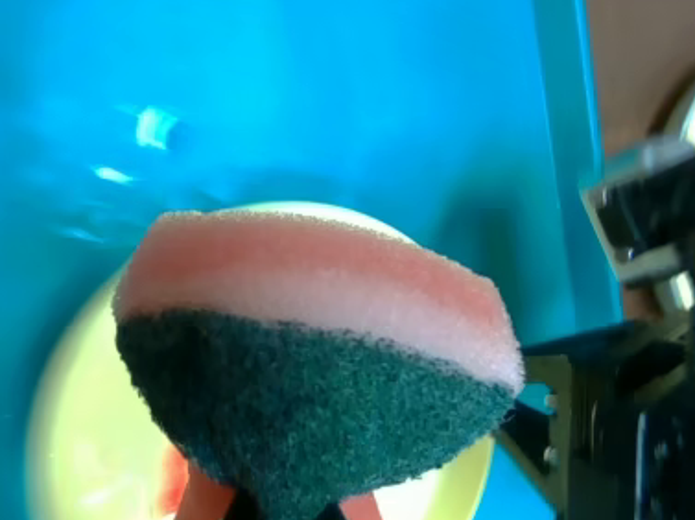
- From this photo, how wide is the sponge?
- Around 5 cm
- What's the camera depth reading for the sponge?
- Around 7 cm
